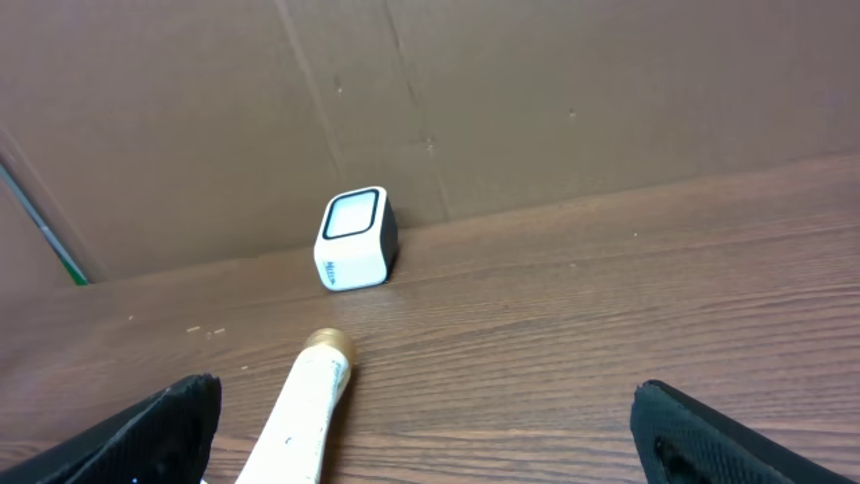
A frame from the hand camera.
[request] Estimate depth: the tube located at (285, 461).
[a] 21 inches
[b] 11 inches
[reply] [b] 11 inches
[request] For alignment with the tube, what lateral step should the arm take?
[a] right by 4 inches
[b] left by 4 inches
[reply] [b] left by 4 inches
[request] Which direction, up or down in its own view, must the hand go to point right at the tube?
[a] down
[b] up
[reply] [a] down
